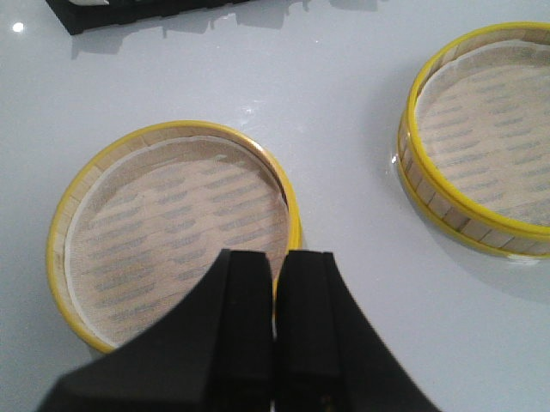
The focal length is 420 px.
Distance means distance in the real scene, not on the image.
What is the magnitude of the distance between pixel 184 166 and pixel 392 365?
376 mm

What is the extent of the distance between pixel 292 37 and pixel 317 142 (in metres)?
0.153

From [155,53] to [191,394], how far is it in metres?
0.528

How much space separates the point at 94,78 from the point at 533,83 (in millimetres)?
490

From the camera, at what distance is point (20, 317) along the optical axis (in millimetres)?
409

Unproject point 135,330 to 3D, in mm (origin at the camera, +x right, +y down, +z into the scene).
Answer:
(-121, 124, 367)

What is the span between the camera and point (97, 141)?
484mm

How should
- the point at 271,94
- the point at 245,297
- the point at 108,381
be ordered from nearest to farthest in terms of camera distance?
the point at 108,381 < the point at 245,297 < the point at 271,94

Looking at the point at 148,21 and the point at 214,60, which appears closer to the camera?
the point at 214,60

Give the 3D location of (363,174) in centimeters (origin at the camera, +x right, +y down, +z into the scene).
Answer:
(9.0, -1.3, 43.3)

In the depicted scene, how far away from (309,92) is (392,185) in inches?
5.74

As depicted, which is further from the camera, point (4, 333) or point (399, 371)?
point (4, 333)

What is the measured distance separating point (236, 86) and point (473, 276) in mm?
321

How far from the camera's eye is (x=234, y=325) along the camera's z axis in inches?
3.25

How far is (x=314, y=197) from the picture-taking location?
42.9 centimetres

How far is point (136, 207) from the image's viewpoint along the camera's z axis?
41.7cm

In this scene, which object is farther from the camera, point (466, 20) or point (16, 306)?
point (466, 20)

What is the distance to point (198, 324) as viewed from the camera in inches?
3.11

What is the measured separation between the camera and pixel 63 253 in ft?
1.260

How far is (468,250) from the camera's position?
39.0cm

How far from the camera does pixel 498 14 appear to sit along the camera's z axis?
1.645 ft

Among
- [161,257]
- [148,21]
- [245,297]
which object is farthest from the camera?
[148,21]

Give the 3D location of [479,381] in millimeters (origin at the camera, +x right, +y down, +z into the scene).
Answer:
(166, 159, 346)
